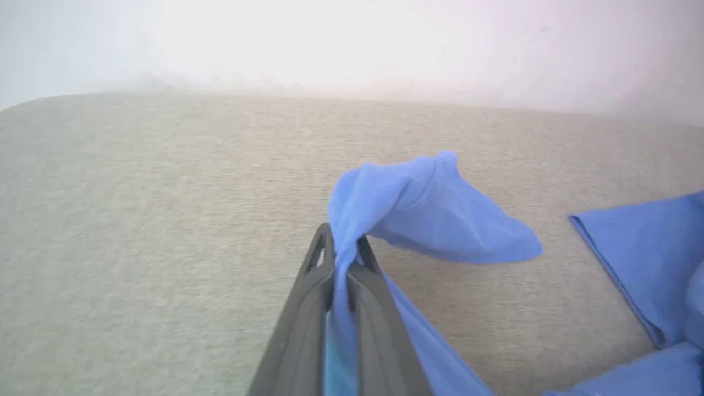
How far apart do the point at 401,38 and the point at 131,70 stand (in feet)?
1.318

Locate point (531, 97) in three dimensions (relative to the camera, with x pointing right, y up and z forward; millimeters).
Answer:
(299, 157, 438)

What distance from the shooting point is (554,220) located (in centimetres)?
21.8

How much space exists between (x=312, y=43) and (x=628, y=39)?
1.454ft

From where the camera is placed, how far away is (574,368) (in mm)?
155

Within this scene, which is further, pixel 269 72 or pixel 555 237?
pixel 269 72

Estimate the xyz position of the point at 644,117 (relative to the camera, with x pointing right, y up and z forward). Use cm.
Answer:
(54.6, 13.9, 47.0)

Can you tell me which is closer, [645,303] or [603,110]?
[645,303]

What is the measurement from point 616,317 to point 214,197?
0.987ft

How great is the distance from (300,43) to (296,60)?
0.026m

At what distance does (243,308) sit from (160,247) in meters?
0.076

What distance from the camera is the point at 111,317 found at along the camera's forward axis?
0.518 feet

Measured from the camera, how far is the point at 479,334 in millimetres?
163

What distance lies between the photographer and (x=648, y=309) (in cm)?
17.4

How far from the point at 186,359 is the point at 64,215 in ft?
0.502

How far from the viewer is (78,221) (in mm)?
194

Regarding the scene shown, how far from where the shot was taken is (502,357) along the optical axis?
156 millimetres

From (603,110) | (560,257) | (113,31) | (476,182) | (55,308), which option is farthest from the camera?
(603,110)

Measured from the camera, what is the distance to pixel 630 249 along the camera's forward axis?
202mm

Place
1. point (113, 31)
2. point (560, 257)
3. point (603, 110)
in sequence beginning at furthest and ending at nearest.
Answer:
point (603, 110) → point (113, 31) → point (560, 257)

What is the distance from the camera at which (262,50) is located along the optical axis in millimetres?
374

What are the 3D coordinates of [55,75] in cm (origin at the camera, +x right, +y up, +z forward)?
(-45.9, 18.4, 39.8)

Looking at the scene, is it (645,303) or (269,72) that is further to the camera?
(269,72)
